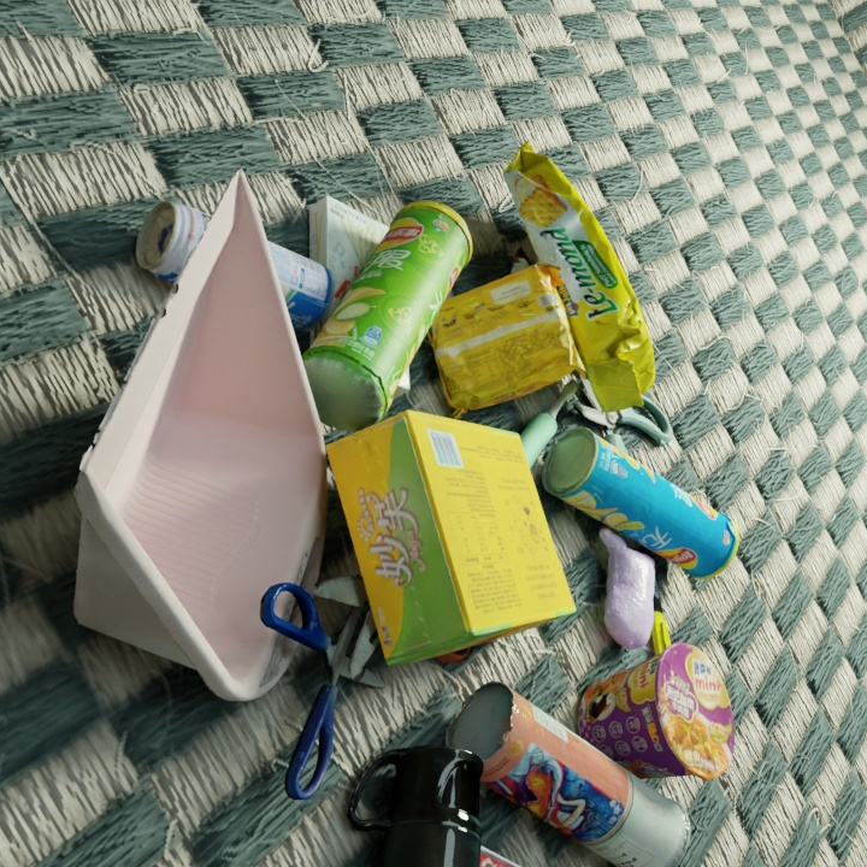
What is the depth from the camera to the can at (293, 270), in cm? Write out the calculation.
Edges: (140, 227), (326, 309)
Real size across the line of sight ~ 14.5 cm
Size in the image = sqrt((326 - 140)**2 + (309 - 227)**2) = 203 px
Focal length ~ 1100 px
Depth = focal length * real size / size in the image = 1100 * 14.5 / 203 = 78.6 cm
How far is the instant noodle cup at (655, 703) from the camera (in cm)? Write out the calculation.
Edges: (577, 711), (732, 711)
Real size across the line of sight ~ 13.1 cm
Size in the image = 732 - 577 = 155 px
Depth = focal length * real size / size in the image = 1100 * 13.1 / 155 = 93.0 cm
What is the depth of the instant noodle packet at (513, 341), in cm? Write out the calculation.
Edges: (437, 367), (567, 314)
Real size across the line of sight ~ 12.1 cm
Size in the image = sqrt((567 - 437)**2 + (367 - 314)**2) = 140 px
Depth = focal length * real size / size in the image = 1100 * 12.1 / 140 = 95.1 cm
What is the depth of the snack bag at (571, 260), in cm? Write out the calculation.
Edges: (528, 143), (638, 405)
Real size across the line of sight ~ 27.3 cm
Size in the image = sqrt((638 - 528)**2 + (405 - 143)**2) = 284 px
Depth = focal length * real size / size in the image = 1100 * 27.3 / 284 = 105.7 cm
